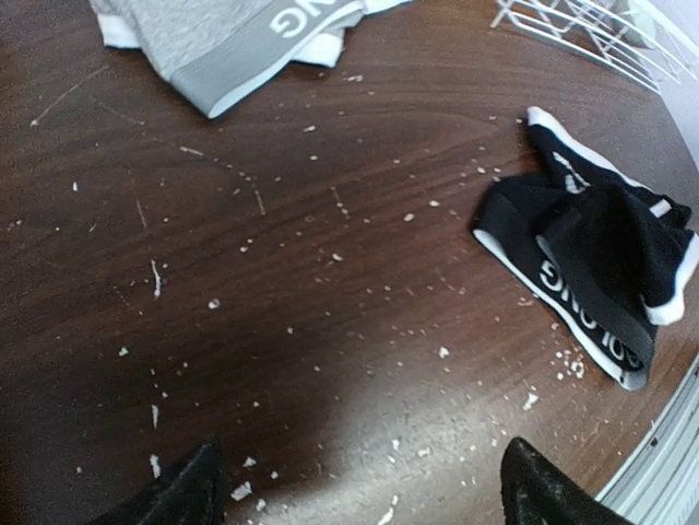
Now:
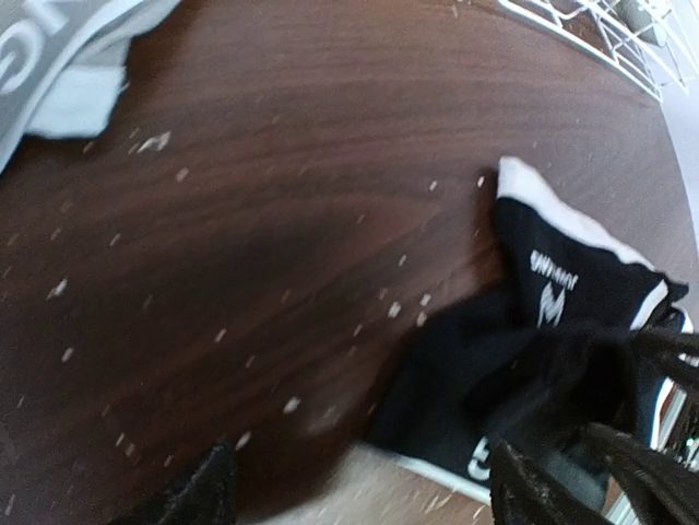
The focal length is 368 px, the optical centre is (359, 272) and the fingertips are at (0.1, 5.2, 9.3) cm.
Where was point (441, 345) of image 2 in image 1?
[510, 190]
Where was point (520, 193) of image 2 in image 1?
[542, 123]
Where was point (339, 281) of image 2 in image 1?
[451, 150]
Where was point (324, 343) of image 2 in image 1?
[447, 177]
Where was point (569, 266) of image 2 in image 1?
[584, 174]
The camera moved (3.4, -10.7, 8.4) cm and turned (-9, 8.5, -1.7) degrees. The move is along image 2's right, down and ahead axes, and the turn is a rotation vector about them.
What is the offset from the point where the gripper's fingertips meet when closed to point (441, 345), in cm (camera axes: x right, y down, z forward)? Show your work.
Match in image 1: (510, 190)
Lens distortion: small
With the camera's turn undone = (510, 190) rotated by (9, -8.5, 1.7) degrees = (458, 136)
Parallax in y = 136 - 345 = -209 px
Pixels from centre = 136 - 272 = -136 px
Depth = (focal length * move down - pixels from centre * move ahead) / parallax = (368 * (-10.7) - (-136) * 8.4) / (-209) = (-3937.6 - (-1142.4)) / (-209) = -2795.2 / (-209) = 13.4 cm
Right of the camera = (x - centre x) * depth / focal length = (441 - 359) * 13.4 / 368 = 3.0 cm
Down from the camera = (y - centre y) * depth / focal length = (345 - 272) * 13.4 / 368 = 2.7 cm
Offset = (right, down, depth) - fingertips = (3.0, 2.7, 13.4) - (0.1, 5.2, 9.3) = (2.9, -2.5, 4.1) cm
Between the fingers? no
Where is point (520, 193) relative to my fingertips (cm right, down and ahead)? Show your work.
Match in image 1: (542, 123)
Lens distortion: too large to triangulate
Estimated depth ~ 14.7 cm
Right of the camera ~ 7.0 cm
Down from the camera ~ -3.5 cm
Offset = (right, down, depth) - fingertips = (7.0, -3.5, 14.7) - (0.1, 5.2, 9.3) = (6.9, -8.7, 5.4) cm
Between the fingers? no
